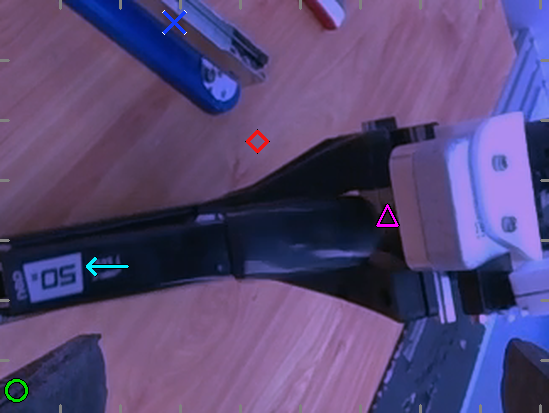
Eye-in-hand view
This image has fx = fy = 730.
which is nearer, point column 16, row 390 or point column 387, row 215 point column 16, row 390
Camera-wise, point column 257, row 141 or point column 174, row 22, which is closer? point column 174, row 22
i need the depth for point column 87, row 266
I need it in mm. 277
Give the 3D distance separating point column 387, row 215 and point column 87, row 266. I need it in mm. 123
